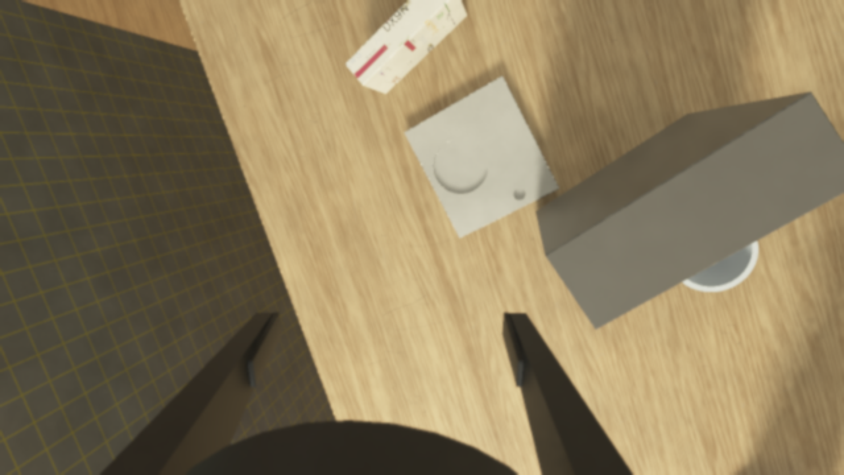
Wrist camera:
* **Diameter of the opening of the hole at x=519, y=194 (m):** 0.011 m
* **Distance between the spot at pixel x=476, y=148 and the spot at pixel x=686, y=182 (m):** 0.215 m
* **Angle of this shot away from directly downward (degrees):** 15 degrees
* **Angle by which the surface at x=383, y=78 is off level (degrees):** 90 degrees
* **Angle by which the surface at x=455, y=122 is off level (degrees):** 0 degrees
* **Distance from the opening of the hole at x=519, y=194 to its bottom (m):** 0.004 m
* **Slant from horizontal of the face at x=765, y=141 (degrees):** 0 degrees
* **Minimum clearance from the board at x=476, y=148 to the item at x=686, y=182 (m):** 0.006 m
